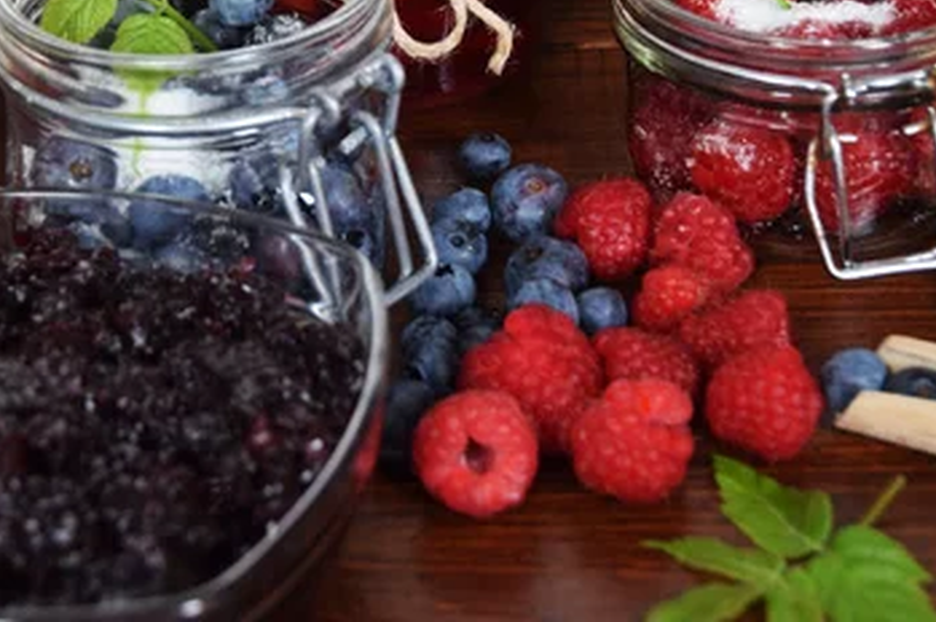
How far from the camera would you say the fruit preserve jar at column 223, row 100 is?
662 mm
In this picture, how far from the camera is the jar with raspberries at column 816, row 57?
699 mm
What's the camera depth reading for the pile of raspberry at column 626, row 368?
671 mm
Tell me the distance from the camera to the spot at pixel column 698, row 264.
702 mm
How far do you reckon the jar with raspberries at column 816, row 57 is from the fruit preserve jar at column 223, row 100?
146 mm
